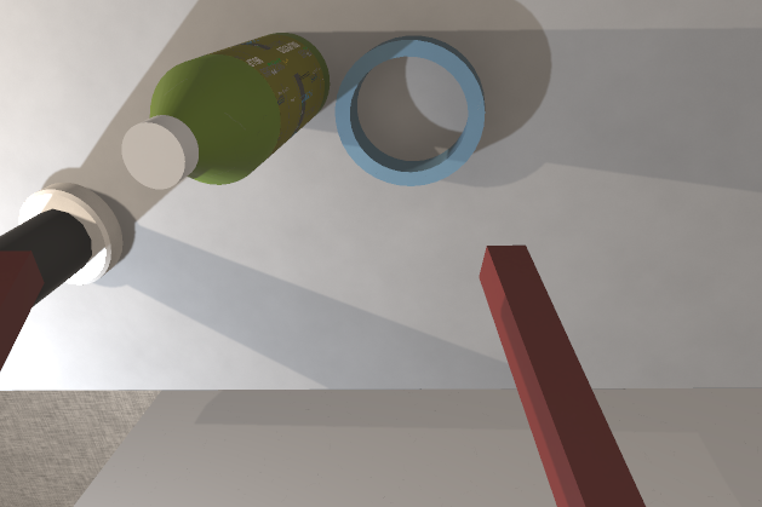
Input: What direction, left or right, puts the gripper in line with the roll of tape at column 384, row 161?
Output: right
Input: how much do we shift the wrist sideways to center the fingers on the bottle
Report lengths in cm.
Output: 3 centimetres left
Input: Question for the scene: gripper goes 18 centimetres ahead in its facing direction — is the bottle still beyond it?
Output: nope
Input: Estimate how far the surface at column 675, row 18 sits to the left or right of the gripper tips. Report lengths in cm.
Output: 22 centimetres right
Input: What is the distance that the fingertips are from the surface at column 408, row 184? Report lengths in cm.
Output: 26 centimetres
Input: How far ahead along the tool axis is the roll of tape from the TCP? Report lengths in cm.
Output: 23 centimetres
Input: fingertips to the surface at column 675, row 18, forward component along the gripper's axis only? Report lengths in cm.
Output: 22 centimetres
